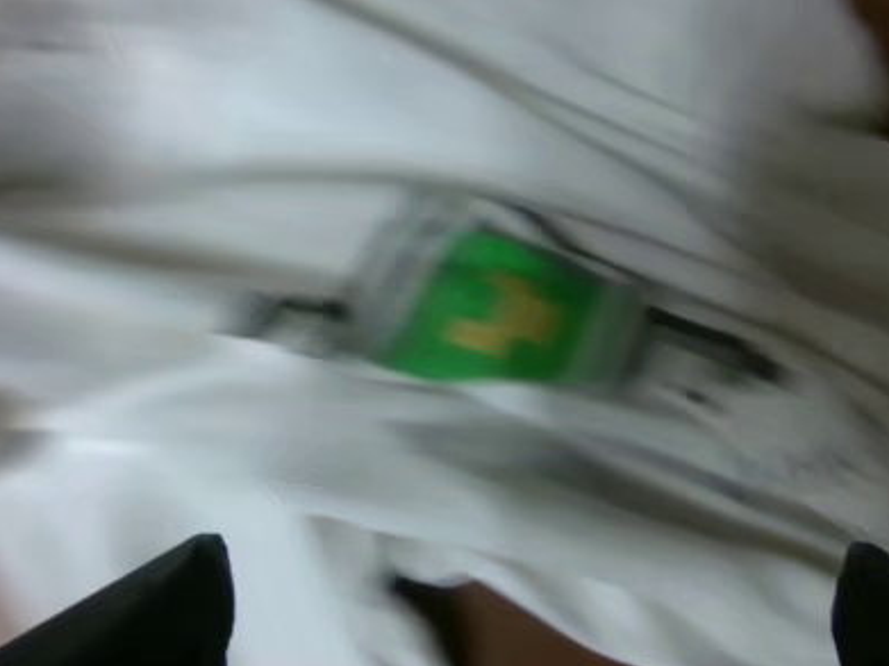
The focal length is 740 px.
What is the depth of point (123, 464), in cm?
22.2
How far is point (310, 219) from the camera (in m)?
0.24
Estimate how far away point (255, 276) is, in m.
0.24
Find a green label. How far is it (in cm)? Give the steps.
Position in the image: (499, 323)
Endpoints: (420, 292), (583, 349)
Apparent size = sqrt((583 - 420)^2 + (349 - 292)^2) = 173 px
True size ≈ 5.3 cm
Distance = focal length * true size / apparent size = 740 * 5.3 / 173 = 22.7 cm
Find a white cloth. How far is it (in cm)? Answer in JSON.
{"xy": [155, 103], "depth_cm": 23.5}
